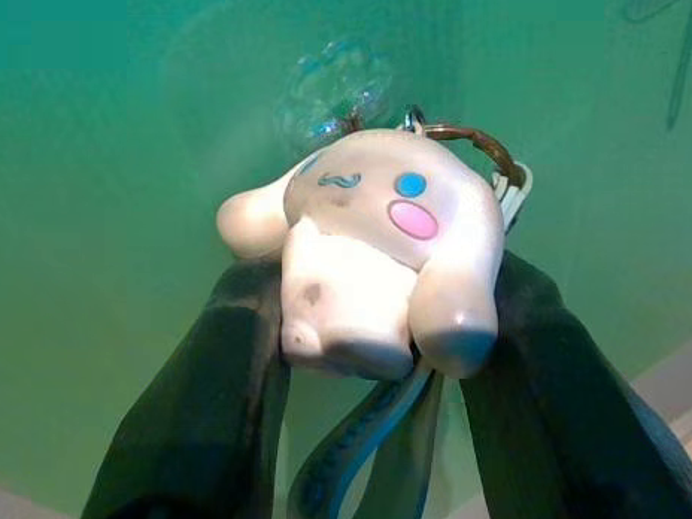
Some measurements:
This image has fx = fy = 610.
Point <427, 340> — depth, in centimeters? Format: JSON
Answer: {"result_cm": 7.6}
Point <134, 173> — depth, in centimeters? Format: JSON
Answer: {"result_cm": 9.3}
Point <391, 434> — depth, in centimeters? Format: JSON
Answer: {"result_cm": 8.8}
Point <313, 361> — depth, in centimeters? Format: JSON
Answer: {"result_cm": 7.9}
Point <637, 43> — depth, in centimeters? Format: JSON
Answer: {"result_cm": 13.2}
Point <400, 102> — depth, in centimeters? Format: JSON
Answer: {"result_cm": 10.9}
